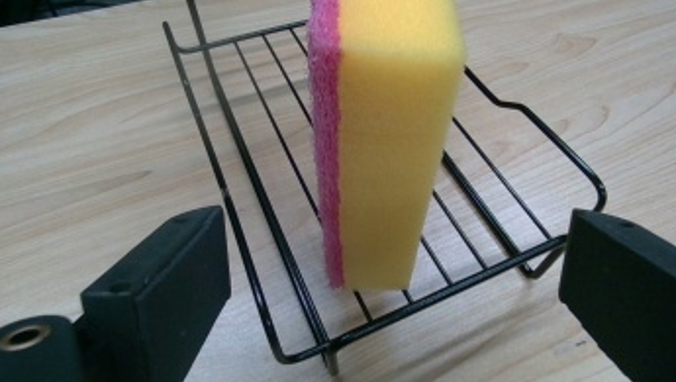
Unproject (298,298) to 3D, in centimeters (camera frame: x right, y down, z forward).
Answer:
(-1.8, 5.1, 19.9)

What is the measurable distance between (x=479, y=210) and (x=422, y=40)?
0.163 metres

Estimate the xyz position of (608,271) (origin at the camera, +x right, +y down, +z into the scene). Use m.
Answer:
(0.054, 0.016, 0.081)

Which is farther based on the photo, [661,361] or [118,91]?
[118,91]

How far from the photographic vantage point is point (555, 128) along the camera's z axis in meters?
0.264

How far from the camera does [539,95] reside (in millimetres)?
282

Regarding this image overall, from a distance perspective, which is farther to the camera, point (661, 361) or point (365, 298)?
point (365, 298)

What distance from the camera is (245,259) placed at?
0.477ft

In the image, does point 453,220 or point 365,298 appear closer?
point 365,298

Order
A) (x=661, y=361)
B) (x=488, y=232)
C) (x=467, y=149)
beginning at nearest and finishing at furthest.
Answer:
1. (x=661, y=361)
2. (x=488, y=232)
3. (x=467, y=149)

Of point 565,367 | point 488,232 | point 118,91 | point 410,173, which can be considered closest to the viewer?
point 410,173

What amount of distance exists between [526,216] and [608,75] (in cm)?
14.7

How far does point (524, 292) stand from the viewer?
20.1 centimetres

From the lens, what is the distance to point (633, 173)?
244mm

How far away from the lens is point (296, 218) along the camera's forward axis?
225 mm

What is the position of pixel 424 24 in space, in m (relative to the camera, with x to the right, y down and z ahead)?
(0.017, -0.033, 0.085)

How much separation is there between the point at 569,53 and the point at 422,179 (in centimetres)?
26.8

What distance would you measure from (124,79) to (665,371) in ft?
1.025

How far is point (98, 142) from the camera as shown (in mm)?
256

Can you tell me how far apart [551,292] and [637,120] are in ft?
0.484

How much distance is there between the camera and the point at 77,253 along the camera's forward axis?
21.3 centimetres

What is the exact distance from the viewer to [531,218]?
0.726 feet

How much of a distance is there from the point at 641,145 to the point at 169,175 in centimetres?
28.3
